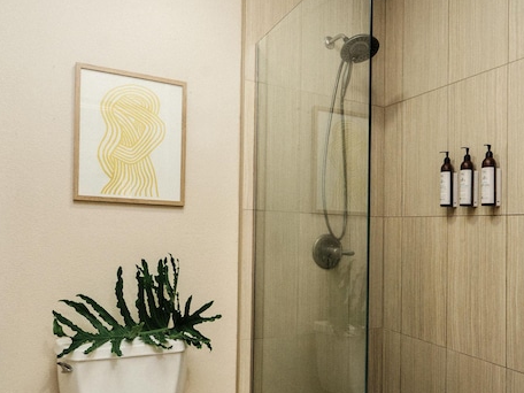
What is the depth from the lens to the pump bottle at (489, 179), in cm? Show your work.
Edges: (488, 143), (488, 206)
True span across the line of sight: about 26.4 cm
Apparent span = 206 - 143 = 63 px
Focal length: about 460 px
Depth = focal length * true span / apparent span = 460 * 26.4 / 63 = 192.8 cm
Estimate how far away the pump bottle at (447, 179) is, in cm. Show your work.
Edges: (446, 151), (446, 207)
True span across the line of sight: about 26.5 cm
Apparent span = 207 - 151 = 56 px
Depth = focal length * true span / apparent span = 460 * 26.5 / 56 = 217.7 cm
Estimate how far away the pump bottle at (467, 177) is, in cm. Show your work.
Edges: (466, 146), (466, 207)
True span across the line of sight: about 27.0 cm
Apparent span = 207 - 146 = 61 px
Depth = focal length * true span / apparent span = 460 * 27.0 / 61 = 203.6 cm
